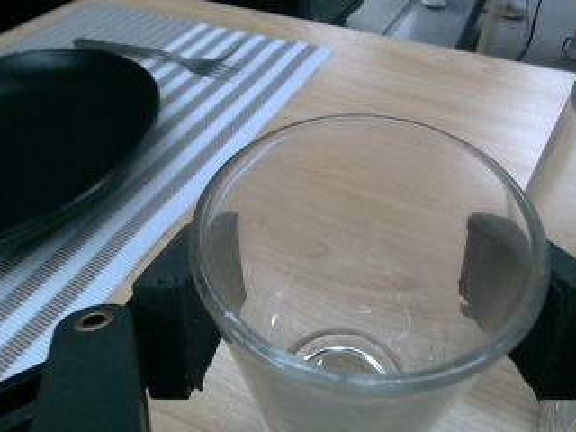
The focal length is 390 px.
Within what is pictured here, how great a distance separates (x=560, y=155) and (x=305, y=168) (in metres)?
0.073

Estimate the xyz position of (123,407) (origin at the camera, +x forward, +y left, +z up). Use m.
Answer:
(0.051, 0.021, -0.024)

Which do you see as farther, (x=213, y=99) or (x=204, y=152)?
(x=213, y=99)

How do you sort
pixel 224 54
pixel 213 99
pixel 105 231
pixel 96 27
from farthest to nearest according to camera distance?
1. pixel 96 27
2. pixel 224 54
3. pixel 213 99
4. pixel 105 231

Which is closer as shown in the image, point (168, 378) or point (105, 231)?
point (168, 378)

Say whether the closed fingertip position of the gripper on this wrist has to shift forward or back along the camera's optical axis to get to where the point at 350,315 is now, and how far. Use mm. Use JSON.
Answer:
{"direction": "forward", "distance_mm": 32}

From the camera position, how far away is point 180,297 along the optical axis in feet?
0.224

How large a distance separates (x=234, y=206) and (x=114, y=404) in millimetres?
46

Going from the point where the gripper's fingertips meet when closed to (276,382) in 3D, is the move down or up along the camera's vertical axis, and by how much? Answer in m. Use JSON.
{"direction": "down", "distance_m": 0.019}

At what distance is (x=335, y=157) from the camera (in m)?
0.097

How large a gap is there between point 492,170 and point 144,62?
35.3cm

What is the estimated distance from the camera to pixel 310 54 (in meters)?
0.346

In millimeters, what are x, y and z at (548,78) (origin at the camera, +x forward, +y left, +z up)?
(296, -209, 111)

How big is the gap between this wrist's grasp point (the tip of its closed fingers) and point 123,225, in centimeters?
16.5

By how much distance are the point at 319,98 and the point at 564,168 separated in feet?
0.729

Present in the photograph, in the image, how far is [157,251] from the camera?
21.8 cm

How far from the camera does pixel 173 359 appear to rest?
7.2 cm

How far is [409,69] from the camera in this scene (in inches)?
12.60

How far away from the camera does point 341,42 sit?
360 millimetres

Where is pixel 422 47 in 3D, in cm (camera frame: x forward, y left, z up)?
(34.2, -12.1, 15.2)

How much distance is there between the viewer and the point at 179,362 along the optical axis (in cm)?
7.2

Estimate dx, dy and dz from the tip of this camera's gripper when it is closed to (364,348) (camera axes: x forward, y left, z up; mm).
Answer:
(39, -12, -45)

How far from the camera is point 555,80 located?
29.3 centimetres

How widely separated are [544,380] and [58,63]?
0.372 m

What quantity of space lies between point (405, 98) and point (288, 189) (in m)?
0.232

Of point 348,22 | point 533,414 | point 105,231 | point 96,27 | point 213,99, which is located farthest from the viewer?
point 348,22

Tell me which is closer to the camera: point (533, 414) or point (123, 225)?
point (533, 414)
